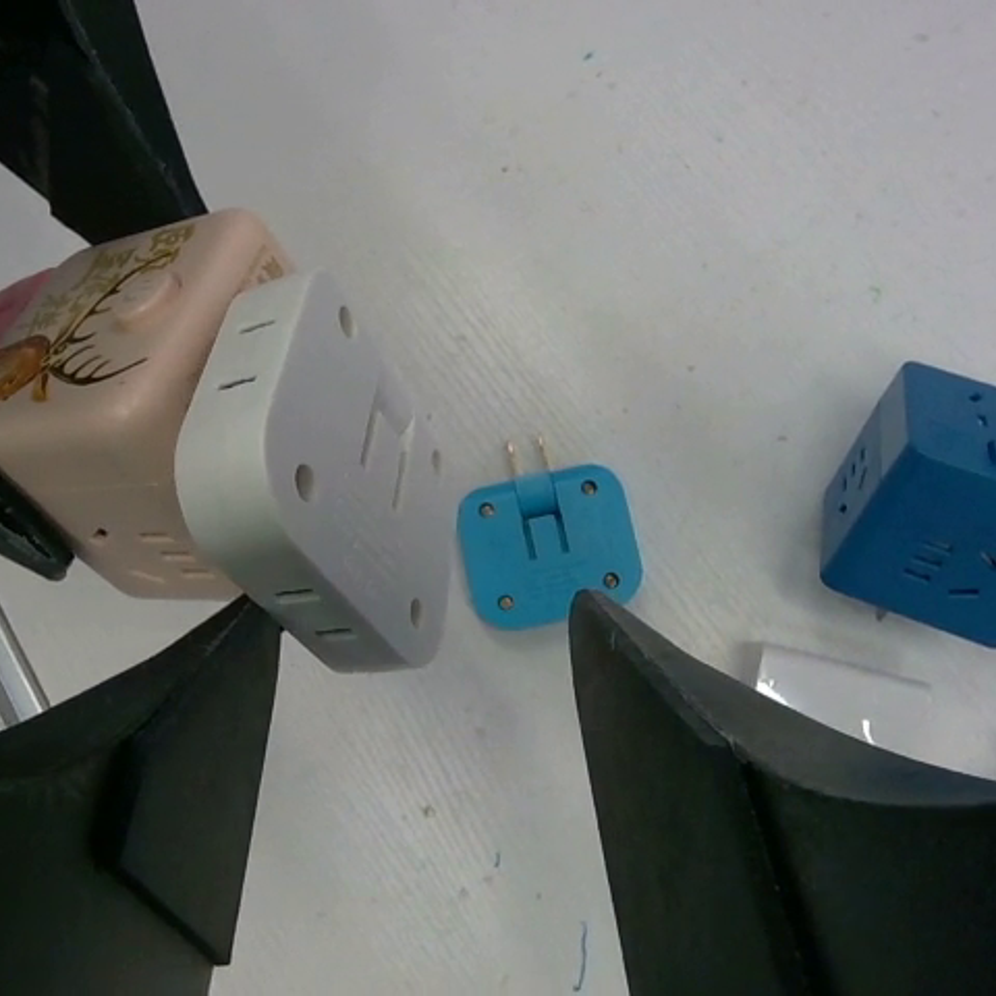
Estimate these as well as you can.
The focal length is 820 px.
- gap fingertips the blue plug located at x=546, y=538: 16.3 cm
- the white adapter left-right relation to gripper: left
